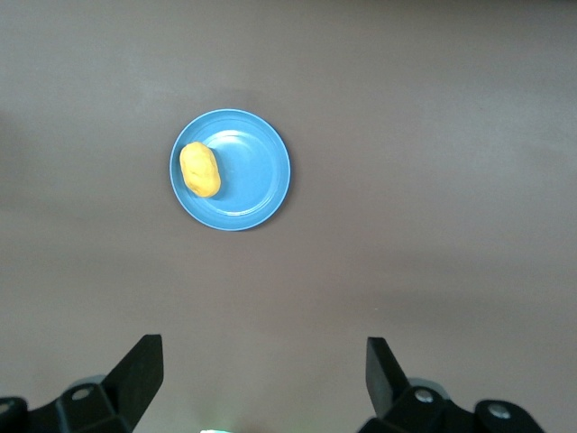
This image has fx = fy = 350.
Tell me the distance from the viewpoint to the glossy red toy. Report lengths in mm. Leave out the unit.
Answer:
glossy red toy not found
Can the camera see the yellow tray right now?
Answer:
no
The yellow potato — depth? Report lengths in mm. Leave out the unit.
Answer:
543
Range to the light-blue plate? Report lengths in mm. Leave out the unit.
Answer:
591
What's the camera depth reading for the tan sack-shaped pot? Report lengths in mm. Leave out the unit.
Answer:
no tan sack-shaped pot visible
